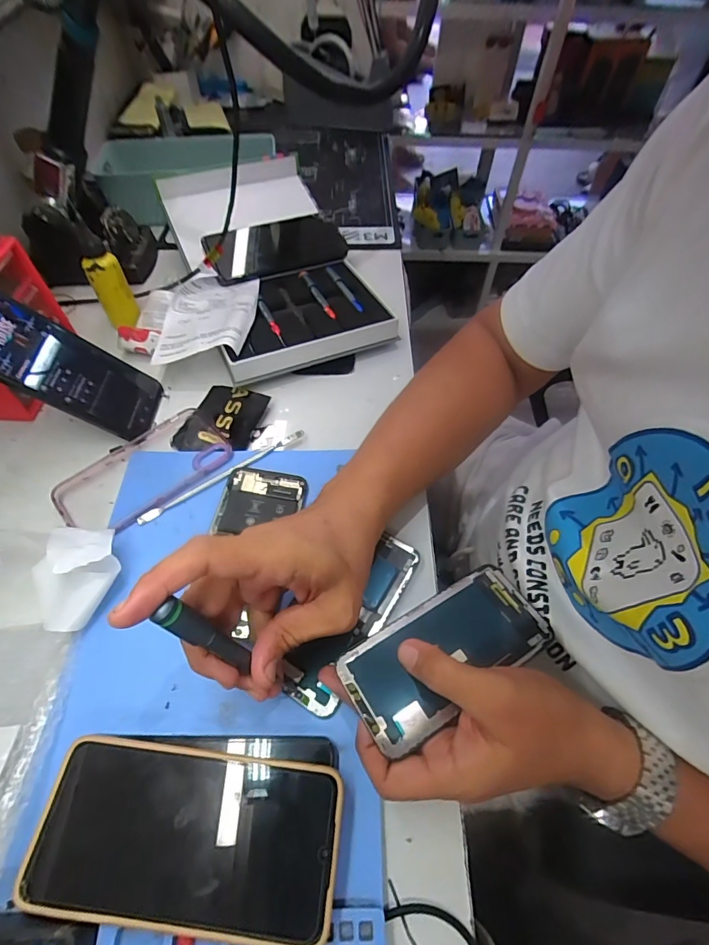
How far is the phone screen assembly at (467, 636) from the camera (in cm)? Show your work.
Edges: (358, 718), (528, 603)
Physical size ~ 13.8 cm
Size in pixels = sqrt((528 - 358)**2 + (718 - 603)**2) = 205 px
Focal length ~ 440 px
Depth = focal length * physical size / size in pixels = 440 * 13.8 / 205 = 29.6 cm
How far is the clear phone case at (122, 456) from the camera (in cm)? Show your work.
Edges: (65, 525), (189, 408)
Physical size ~ 15.4 cm
Size in pixels = sqrt((189 - 65)**2 + (525 - 408)**2) = 170 px
Depth = focal length * physical size / size in pixels = 440 * 15.4 / 170 = 39.9 cm
